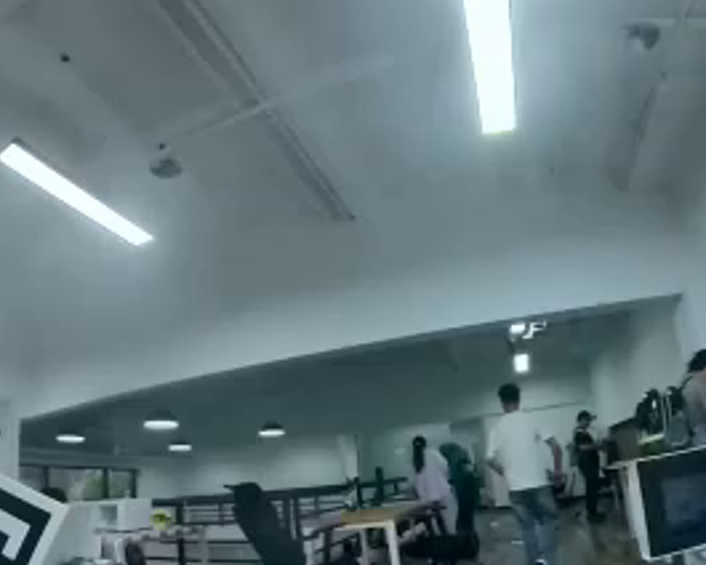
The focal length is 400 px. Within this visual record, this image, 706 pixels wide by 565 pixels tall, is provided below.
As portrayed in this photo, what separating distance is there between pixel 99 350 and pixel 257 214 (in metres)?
2.426

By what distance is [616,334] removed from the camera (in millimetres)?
3989

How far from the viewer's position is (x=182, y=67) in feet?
7.810

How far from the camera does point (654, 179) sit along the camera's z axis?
109.00 inches

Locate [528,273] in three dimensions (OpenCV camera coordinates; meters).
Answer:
(1.348, -0.111, 2.976)

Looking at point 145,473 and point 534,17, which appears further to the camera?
point 145,473

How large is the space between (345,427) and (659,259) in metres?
3.687

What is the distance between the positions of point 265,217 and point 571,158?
8.791ft

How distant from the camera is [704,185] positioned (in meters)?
2.178

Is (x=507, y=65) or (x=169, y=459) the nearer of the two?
(x=507, y=65)

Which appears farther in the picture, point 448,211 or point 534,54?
point 448,211

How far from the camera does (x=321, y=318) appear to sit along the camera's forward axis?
3499 millimetres

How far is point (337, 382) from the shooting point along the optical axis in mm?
4742

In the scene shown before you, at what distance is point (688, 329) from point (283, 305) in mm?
3366

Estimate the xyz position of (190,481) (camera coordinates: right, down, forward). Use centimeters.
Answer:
(-218.4, 239.0, 480.8)

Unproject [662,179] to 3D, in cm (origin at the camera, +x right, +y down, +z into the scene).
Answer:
(246.0, -99.1, 275.5)

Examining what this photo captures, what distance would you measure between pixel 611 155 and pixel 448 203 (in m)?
1.395

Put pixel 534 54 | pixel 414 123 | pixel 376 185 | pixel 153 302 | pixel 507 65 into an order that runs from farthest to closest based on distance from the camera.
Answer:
pixel 153 302
pixel 376 185
pixel 414 123
pixel 534 54
pixel 507 65

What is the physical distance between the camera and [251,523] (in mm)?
2305

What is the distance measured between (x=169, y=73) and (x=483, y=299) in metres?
2.595

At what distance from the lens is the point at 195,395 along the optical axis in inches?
204.15

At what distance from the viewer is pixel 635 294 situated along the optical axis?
8.521ft

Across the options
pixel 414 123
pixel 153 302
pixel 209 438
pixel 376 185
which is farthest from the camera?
pixel 209 438
